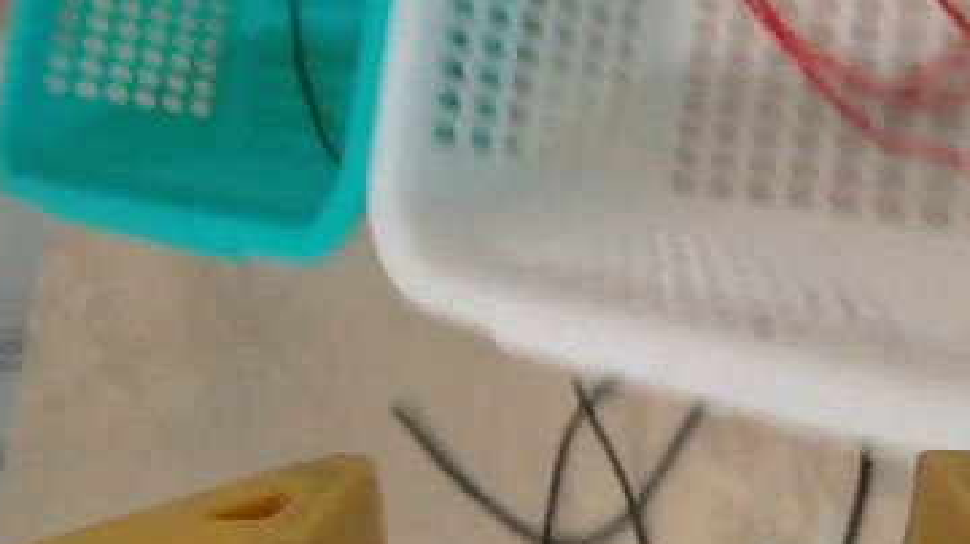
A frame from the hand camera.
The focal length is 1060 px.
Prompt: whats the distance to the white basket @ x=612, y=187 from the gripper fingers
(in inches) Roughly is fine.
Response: 11 inches

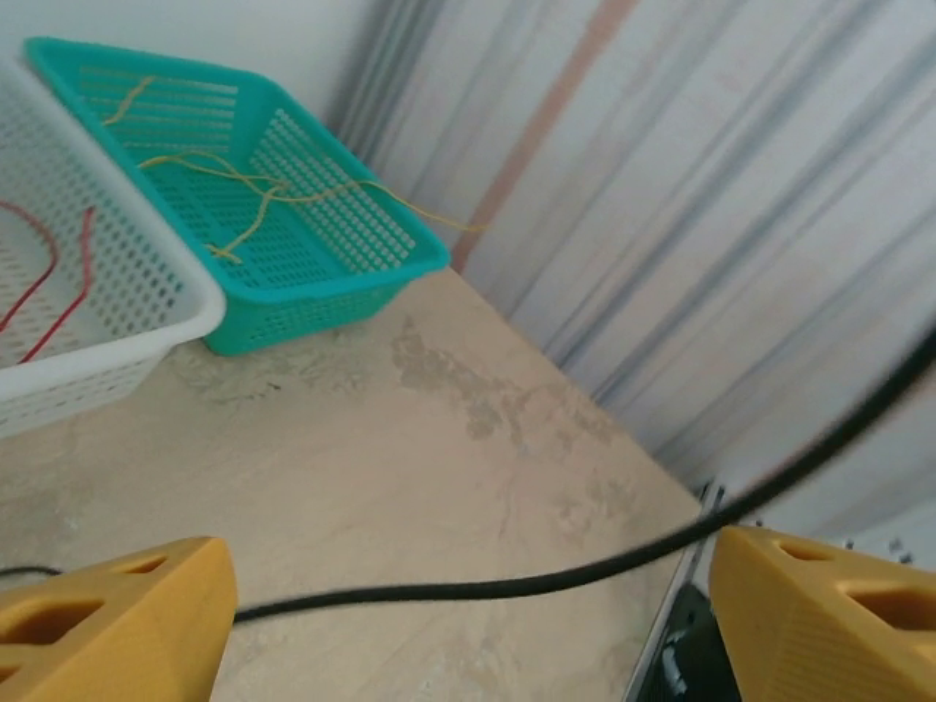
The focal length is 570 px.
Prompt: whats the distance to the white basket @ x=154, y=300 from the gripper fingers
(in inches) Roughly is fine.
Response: 15 inches

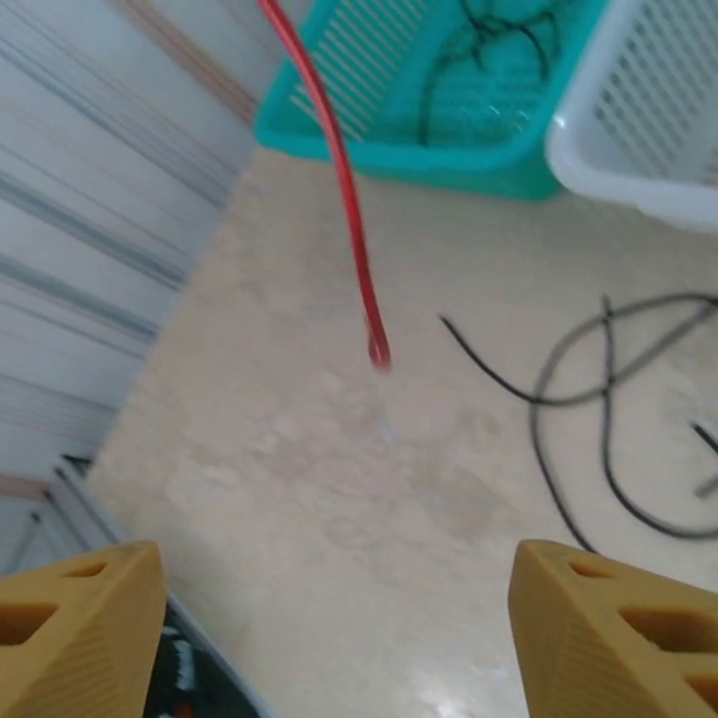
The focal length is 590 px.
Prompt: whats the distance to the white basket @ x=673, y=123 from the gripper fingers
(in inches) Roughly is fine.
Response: 14 inches

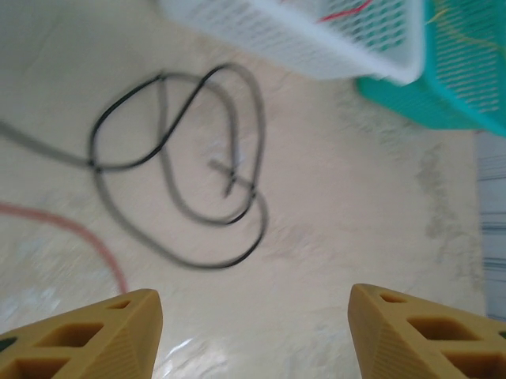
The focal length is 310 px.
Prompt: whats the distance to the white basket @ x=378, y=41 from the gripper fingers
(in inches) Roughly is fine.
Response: 13 inches

